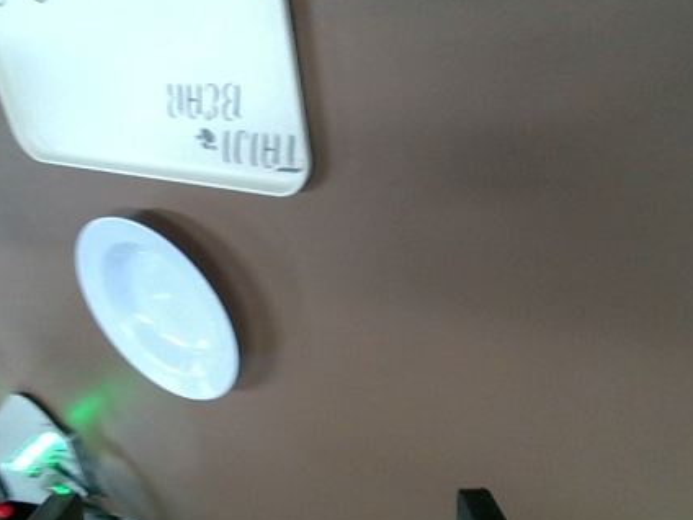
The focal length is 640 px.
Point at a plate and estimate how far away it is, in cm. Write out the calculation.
Location: (152, 303)
Opposite edges: (88, 223), (224, 393)
Apparent span = sqrt((224 - 88)^2 + (393 - 223)^2) = 218 px
Actual span: about 21.9 cm
Distance = focal length * actual span / apparent span = 640 * 21.9 / 218 = 64.3 cm
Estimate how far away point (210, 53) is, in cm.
47.9
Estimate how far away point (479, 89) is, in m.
0.378
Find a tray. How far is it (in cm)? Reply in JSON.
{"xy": [126, 4], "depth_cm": 50.1}
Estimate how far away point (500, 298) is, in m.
0.444
